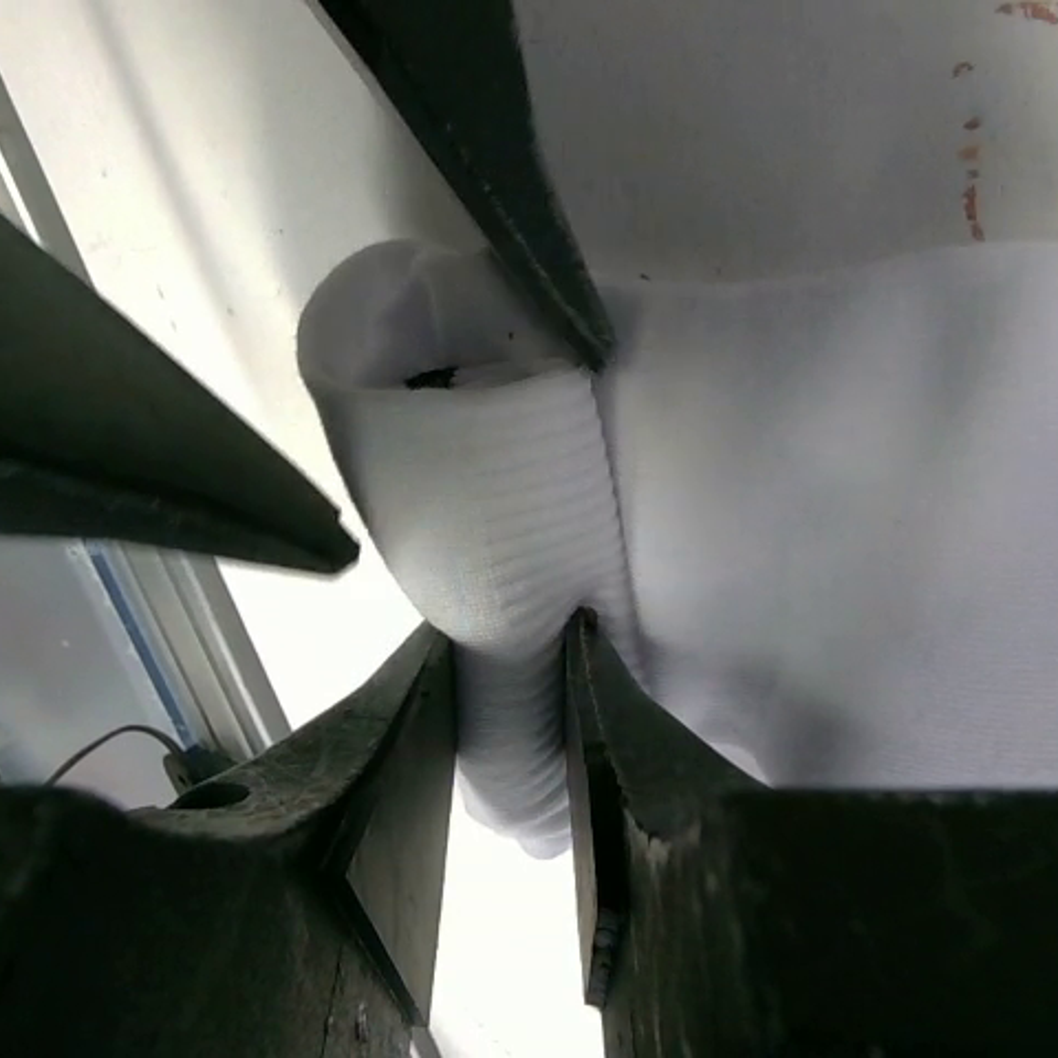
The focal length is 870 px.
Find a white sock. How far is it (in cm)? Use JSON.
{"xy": [880, 486], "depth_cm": 11.4}
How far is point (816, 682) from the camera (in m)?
0.135
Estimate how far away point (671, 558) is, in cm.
14.3
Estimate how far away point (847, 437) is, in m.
0.114
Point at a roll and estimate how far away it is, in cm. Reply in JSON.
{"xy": [461, 486], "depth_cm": 11.9}
